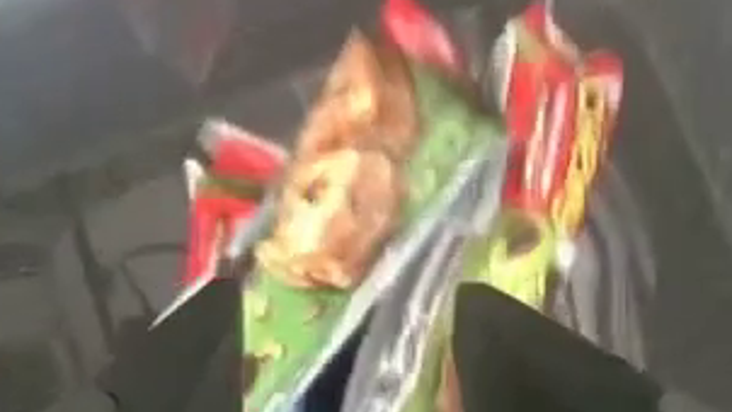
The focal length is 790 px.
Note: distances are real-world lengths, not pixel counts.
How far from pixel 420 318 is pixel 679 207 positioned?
78mm

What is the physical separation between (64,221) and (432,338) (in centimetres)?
9.2

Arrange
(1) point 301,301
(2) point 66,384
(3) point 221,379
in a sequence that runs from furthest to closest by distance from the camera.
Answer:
(2) point 66,384 > (1) point 301,301 > (3) point 221,379

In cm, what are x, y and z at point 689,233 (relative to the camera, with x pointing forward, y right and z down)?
(18.9, 7.3, 0.6)

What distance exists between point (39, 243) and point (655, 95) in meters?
0.149

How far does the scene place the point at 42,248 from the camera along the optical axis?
0.591ft

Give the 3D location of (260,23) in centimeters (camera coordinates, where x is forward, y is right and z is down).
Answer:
(18.7, -2.6, -4.4)

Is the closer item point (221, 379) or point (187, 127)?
point (221, 379)

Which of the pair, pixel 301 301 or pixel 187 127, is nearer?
pixel 301 301

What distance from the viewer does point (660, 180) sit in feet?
0.624

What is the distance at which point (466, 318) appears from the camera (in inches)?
4.01

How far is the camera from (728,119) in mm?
193

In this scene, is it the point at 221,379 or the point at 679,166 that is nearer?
the point at 221,379

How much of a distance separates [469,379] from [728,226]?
0.114 metres

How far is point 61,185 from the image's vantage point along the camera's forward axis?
18.2cm

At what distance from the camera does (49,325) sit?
0.178 meters

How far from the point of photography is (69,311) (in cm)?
17.9

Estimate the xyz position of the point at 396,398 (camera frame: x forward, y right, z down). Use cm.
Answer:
(14.5, 0.5, 3.5)

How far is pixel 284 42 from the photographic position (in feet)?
0.614

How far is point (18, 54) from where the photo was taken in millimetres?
184

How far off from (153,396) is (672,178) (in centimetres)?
15.0

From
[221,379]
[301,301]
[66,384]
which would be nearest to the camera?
[221,379]

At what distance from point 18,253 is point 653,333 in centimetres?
14.8
